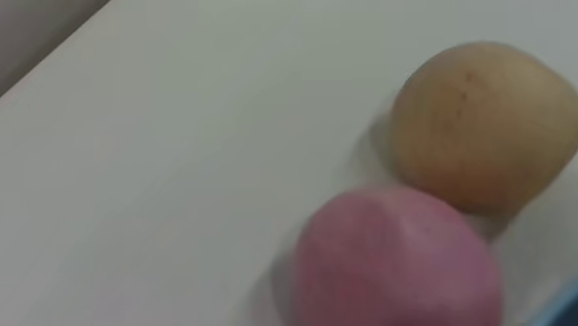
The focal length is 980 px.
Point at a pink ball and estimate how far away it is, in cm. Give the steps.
Location: (397, 295)
Opposite edges: (293, 291), (501, 291)
Size in pixels = 501 - 293 = 208 px
Real size ≈ 6.2 cm
Depth = focal length * real size / size in pixels = 980 * 6.2 / 208 = 29.2 cm
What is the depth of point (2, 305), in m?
0.34
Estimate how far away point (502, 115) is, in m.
0.32
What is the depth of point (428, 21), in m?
0.41
